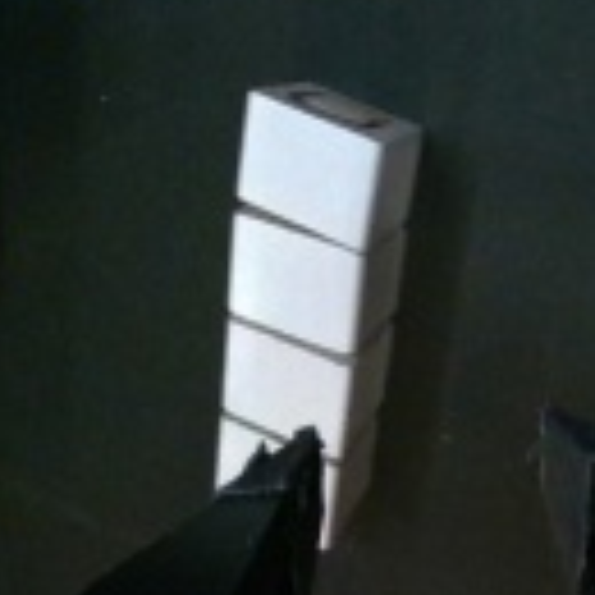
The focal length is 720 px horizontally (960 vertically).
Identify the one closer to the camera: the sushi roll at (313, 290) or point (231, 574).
It's point (231, 574).
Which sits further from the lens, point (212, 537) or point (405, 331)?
point (405, 331)
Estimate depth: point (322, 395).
I'd estimate 0.189 metres.
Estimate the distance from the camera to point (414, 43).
Close to 0.198 metres.
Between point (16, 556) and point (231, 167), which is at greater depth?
The more distant is point (16, 556).
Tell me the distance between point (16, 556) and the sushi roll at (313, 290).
Best guess: 0.189 metres.
